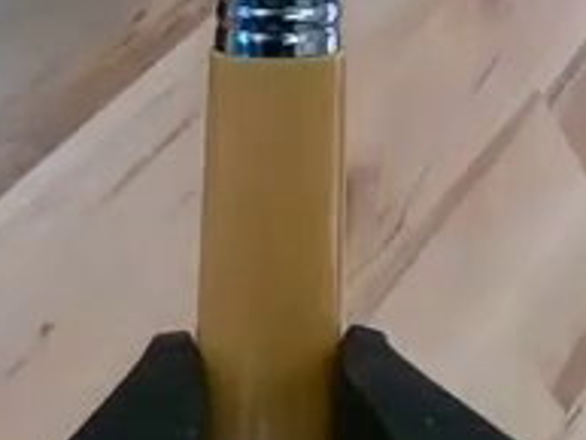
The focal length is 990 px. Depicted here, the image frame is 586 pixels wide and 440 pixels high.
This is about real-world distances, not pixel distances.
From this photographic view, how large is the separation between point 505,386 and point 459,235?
0.051 meters

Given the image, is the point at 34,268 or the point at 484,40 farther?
the point at 484,40

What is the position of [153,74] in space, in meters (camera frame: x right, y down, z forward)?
(-0.036, -0.037, 0.248)

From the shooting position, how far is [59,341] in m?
0.229

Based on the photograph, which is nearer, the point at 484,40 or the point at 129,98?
the point at 129,98

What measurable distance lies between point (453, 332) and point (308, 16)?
8.99 inches

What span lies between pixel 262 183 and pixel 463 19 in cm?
23.8

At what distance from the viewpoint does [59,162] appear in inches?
9.10

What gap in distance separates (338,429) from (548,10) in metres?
0.278

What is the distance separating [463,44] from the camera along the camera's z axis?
31.8 cm

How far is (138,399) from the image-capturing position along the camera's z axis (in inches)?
3.39

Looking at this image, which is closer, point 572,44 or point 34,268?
point 34,268

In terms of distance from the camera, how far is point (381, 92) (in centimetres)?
29.6

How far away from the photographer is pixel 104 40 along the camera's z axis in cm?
24.0

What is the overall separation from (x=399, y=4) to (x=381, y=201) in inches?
2.40

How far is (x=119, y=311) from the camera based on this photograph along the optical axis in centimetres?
24.0

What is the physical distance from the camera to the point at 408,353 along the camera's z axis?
0.297 m

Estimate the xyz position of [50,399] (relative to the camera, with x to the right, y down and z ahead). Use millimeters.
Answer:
(-58, 42, 227)

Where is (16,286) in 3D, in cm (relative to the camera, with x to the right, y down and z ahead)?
(-6.4, 1.6, 22.3)

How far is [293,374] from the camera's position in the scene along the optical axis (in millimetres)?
98

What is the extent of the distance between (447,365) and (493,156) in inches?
2.71
